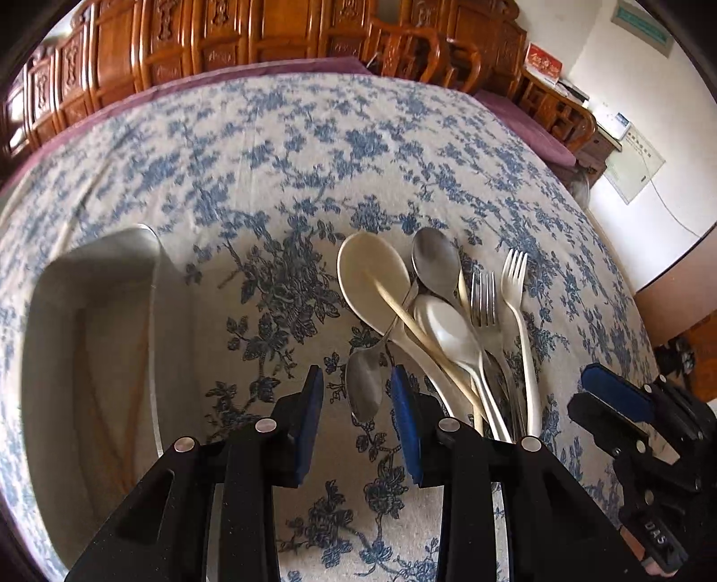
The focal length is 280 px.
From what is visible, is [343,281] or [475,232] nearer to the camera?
[343,281]

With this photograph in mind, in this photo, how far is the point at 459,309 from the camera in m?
0.186

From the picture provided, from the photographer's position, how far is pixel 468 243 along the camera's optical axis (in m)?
0.222

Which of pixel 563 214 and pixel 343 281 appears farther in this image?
pixel 563 214

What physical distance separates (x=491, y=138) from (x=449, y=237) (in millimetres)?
292

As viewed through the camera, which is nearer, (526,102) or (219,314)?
(219,314)

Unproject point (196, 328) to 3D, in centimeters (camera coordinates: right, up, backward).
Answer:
(-10.1, -1.5, -15.2)

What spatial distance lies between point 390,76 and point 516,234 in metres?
0.770

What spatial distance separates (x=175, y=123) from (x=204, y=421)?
37.7cm

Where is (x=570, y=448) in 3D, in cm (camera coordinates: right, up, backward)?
(17.3, -11.8, -15.2)

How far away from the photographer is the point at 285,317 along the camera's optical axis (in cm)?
16.6

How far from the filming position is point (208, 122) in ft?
0.844

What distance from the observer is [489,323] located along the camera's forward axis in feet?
0.617

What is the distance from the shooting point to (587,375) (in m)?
0.116

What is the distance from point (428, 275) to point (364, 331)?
61mm

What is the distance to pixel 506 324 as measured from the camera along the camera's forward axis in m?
0.192

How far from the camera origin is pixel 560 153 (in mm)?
701

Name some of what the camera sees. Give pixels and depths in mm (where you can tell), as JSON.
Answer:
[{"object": "tray", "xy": [103, 358]}, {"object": "small metal spoon", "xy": [364, 385], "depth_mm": 155}]
